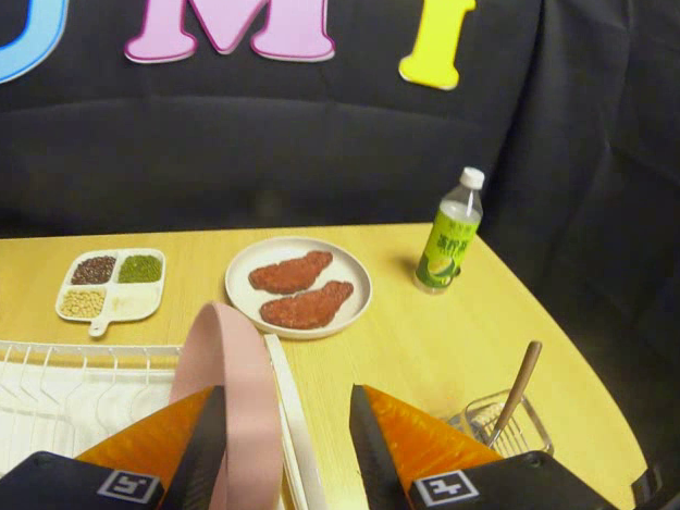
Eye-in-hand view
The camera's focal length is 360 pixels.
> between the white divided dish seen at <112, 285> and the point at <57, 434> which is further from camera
the white divided dish seen at <112, 285>
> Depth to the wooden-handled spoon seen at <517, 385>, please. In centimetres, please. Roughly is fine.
27cm
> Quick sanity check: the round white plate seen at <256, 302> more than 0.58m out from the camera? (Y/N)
N
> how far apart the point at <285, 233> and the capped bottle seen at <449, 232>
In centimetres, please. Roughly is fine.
27cm
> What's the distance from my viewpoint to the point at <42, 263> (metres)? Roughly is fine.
0.42m
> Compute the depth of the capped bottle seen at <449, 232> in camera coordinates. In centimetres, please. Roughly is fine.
45cm
